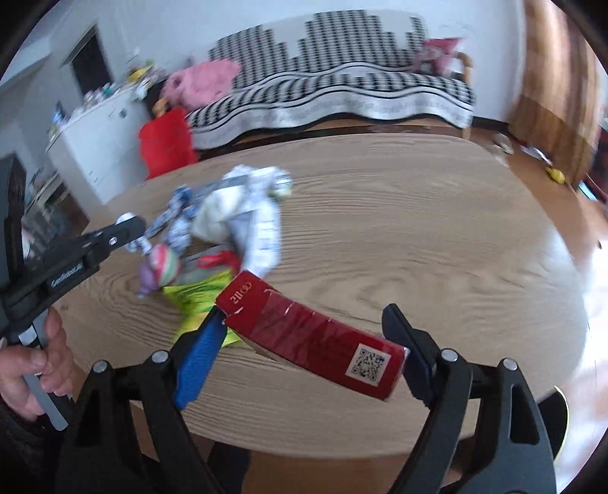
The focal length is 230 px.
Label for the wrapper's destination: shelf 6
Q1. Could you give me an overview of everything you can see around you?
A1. A red box with a QR code is held between black gripper jaws above a round wooden table, with a pile of patterned cloth, a yellow-green wrapper and a striped round object on the left of the table. At the left edge, a person's hand grips another handheld black device. Behind the table are a sofa with a black and white cover, pink items on it, a white cabinet and a brown curtain.

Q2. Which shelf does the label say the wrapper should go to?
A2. Shelf 6

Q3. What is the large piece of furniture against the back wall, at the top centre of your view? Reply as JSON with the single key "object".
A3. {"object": "sofa with a black and white patterned cover"}

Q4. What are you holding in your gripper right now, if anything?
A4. A red box with a QR code

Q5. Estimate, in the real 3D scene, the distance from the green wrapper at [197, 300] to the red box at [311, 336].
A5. 0.15 metres

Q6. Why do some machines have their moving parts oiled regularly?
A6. Oil reduces friction between the moving parts, so they wear out more slowly.

